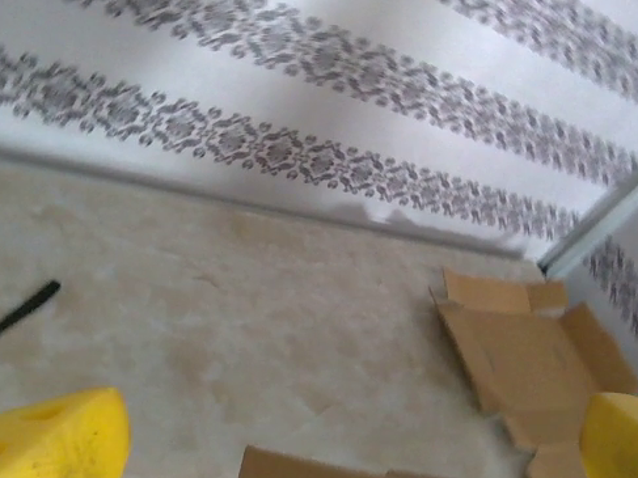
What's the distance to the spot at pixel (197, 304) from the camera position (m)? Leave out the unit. 0.508
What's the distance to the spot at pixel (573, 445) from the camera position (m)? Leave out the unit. 0.599
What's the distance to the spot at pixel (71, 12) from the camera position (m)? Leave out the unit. 0.467
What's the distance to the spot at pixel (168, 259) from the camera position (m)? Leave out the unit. 0.531
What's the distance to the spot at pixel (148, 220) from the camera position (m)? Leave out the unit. 0.555
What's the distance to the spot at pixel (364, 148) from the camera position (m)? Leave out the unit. 0.653
